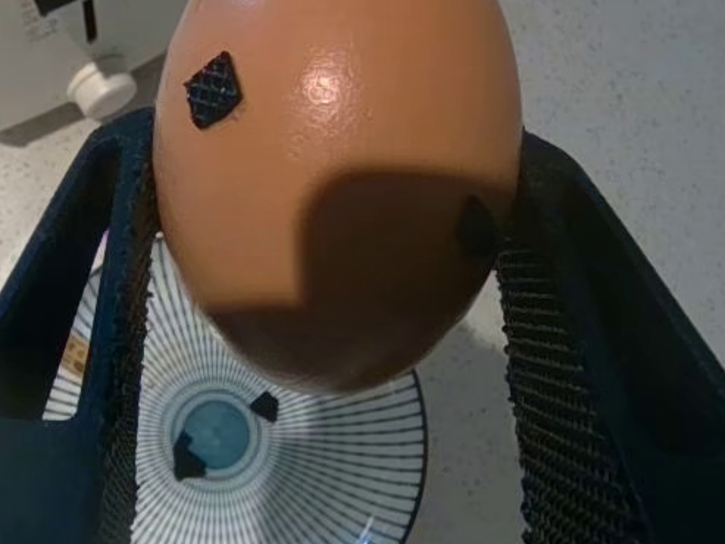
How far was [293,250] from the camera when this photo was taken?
0.318ft

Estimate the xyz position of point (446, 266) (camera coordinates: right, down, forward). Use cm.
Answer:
(0.8, -0.1, 10.3)

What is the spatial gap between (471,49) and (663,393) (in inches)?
1.53

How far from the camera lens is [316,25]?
3.65 inches

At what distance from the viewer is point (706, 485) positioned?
0.271 feet

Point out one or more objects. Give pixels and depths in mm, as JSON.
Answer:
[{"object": "striped plate", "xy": [247, 506], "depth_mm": 427}, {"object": "egg", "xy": [336, 33], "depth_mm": 92}]

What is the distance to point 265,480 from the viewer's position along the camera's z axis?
432 mm

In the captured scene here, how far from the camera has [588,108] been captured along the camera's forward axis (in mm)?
526

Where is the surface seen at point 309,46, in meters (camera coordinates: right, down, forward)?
(-0.006, -0.023, 0.092)

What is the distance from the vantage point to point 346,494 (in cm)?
43.3

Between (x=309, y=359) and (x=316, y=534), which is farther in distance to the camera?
(x=316, y=534)

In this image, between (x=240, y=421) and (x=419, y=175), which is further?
(x=240, y=421)

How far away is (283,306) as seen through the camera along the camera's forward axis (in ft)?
0.33

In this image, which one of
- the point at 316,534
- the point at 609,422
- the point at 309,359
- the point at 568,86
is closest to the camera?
the point at 609,422

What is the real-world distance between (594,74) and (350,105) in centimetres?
46.8

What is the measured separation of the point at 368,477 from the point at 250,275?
34.6 cm

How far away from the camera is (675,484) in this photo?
82 mm
